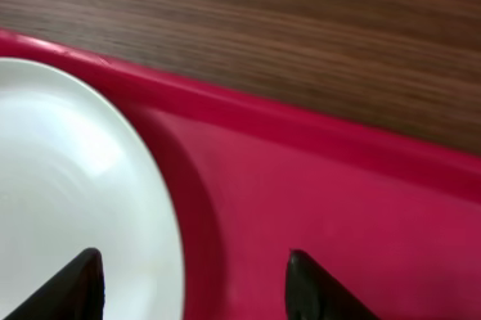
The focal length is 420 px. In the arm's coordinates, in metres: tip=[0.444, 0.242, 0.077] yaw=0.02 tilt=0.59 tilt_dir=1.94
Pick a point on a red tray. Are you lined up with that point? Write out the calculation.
Red tray: pixel (462, 239)
Going straight down, the gripper lands at: (239, 220)
Gap right in the image ~ 0.084 m
Gap up in the image ~ -0.005 m
Image right, in the arm's axes = (cos(yaw), sin(yaw)) = (cos(0.02), sin(0.02)) = (1.000, 0.020)
Image up, in the arm's axes = (-sin(yaw), cos(yaw)) = (-0.020, 1.000)
Move = gap right * image right + gap up * image up = 0.084 * (1.000, 0.020) + (-0.005) * (-0.020, 1.000) = (0.084, -0.003) m
Goal = tip + move = (0.444, 0.242) + (0.084, -0.003) = (0.528, 0.239) m
Distance to move = sqrt(0.084**2 + (-0.003)**2) = 0.084 m
Lined up (within 0.02 m)? 0.084 >= 0.02, so no
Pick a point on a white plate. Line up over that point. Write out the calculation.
White plate: pixel (1, 174)
Going straight down, the gripper lands at: (239, 220)
Gap right in the image ~ -0.116 m
Gap up in the image ~ 0.018 m
Image right, in the arm's axes = (cos(yaw), sin(yaw)) = (cos(0.02), sin(0.02)) = (1.000, 0.020)
Image up, in the arm's axes = (-sin(yaw), cos(yaw)) = (-0.020, 1.000)
Move = gap right * image right + gap up * image up = -0.116 * (1.000, 0.020) + 0.018 * (-0.020, 1.000) = (-0.116, 0.016) m
Goal = tip + move = (0.444, 0.242) + (-0.116, 0.016) = (0.328, 0.258) m
Distance to move = sqrt((-0.116)**2 + 0.016**2) = 0.117 m
Lined up before moving (within 0.02 m)? 0.117 >= 0.02, so no
